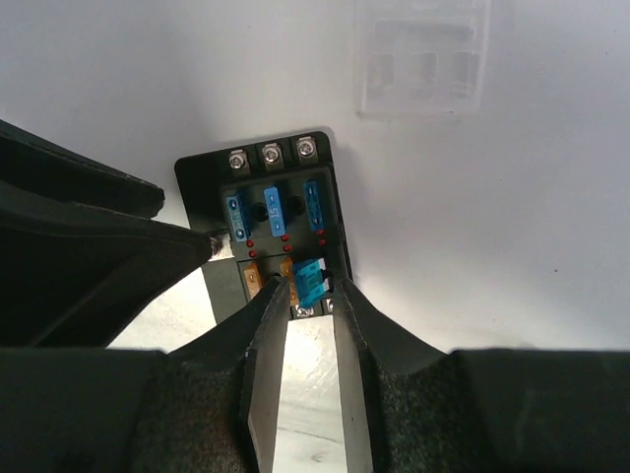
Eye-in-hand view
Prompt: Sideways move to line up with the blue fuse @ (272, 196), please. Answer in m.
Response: 0.012 to the left

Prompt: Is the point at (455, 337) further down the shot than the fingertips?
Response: yes

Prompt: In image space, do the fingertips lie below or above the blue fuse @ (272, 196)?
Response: below

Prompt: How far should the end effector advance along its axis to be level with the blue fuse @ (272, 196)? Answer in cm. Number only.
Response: 2.8

